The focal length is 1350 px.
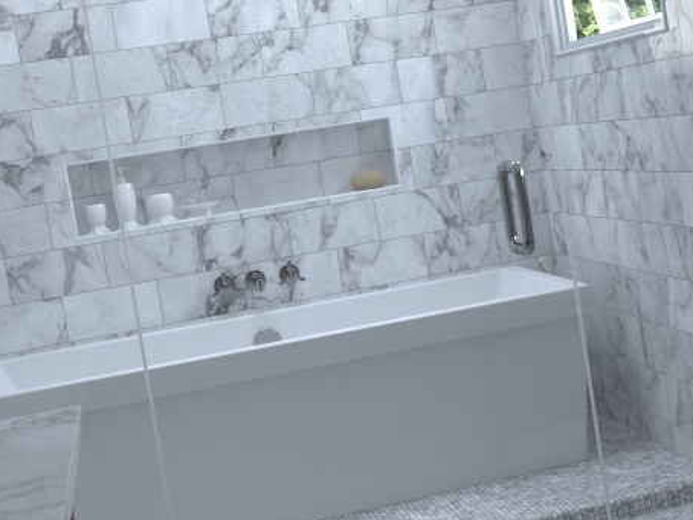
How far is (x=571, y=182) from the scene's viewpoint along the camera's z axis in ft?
21.6

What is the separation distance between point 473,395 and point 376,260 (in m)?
1.08

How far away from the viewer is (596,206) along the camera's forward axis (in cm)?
636

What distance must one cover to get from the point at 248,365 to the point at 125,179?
150 centimetres

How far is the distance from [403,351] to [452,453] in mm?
469

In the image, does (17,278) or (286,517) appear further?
(17,278)

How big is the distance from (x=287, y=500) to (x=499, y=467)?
892mm

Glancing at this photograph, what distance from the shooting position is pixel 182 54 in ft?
22.4

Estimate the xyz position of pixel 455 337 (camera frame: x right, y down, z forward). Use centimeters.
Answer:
(46, 33, 571)

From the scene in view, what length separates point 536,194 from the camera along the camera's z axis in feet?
22.3

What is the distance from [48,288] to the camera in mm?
6497

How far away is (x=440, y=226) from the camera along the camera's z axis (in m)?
6.63

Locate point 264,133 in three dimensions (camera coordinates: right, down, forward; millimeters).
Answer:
(-394, -620, 6683)

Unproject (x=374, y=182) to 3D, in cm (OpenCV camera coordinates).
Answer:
(14, -38, 665)

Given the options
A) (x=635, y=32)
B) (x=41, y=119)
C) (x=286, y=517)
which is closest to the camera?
(x=286, y=517)

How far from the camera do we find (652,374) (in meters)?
5.96

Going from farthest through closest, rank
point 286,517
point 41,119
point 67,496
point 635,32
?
point 41,119
point 635,32
point 286,517
point 67,496

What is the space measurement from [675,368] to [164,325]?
7.70ft

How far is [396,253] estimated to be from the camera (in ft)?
21.5

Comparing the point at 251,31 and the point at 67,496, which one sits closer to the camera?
the point at 67,496

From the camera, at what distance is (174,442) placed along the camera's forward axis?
18.3ft

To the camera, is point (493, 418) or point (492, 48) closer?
point (493, 418)

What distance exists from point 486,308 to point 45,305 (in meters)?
2.10
